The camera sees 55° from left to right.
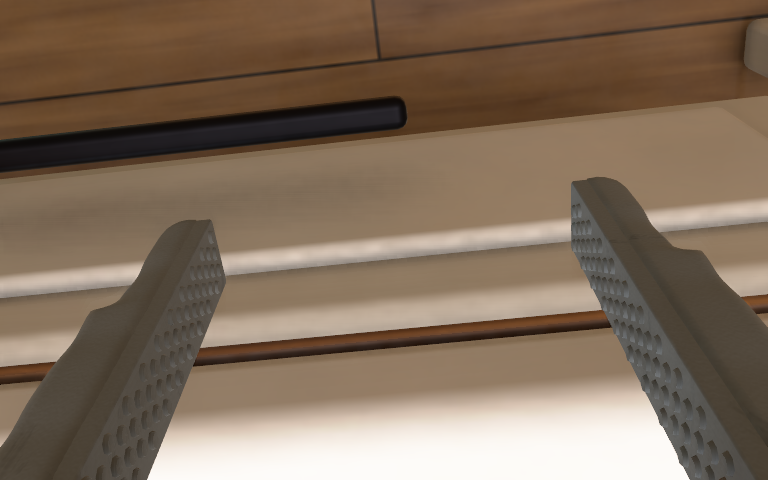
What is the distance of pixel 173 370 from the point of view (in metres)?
0.132

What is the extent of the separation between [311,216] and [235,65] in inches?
25.21

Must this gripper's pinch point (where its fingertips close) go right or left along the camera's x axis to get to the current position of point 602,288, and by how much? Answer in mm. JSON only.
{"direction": "right", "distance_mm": 40}

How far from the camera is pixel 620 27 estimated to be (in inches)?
34.83

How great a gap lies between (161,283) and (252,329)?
0.416 ft

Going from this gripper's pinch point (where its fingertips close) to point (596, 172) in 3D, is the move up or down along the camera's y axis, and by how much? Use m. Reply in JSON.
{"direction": "up", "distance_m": 0.029}

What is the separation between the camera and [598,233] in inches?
5.58

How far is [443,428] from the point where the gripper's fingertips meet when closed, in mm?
79

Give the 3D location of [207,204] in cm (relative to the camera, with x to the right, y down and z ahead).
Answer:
(-8.4, -1.7, 34.8)

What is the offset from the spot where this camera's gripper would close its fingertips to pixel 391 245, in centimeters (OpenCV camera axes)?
(0.1, 0.4, 12.3)

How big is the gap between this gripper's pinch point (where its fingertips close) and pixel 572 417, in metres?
0.091

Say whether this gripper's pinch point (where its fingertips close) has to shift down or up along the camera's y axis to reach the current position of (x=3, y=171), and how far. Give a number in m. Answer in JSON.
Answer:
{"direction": "up", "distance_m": 0.030}

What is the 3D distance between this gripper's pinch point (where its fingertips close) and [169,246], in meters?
0.049

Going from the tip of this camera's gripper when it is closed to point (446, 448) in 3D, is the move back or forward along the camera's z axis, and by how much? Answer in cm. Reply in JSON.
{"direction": "forward", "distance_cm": 5.2}

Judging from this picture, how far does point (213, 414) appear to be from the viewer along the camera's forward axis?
23.0 cm

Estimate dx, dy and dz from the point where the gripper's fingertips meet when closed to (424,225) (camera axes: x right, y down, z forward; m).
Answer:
(0.014, -0.004, 0.130)

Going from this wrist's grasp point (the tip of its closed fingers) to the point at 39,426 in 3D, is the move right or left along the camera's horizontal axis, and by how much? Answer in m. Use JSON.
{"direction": "left", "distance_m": 0.051}

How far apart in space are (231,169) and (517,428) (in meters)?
0.230

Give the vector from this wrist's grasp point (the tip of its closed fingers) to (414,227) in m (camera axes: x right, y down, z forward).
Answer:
(0.010, -0.003, 0.130)

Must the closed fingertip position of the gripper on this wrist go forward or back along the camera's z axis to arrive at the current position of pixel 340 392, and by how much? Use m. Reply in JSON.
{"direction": "forward", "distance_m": 0.063}
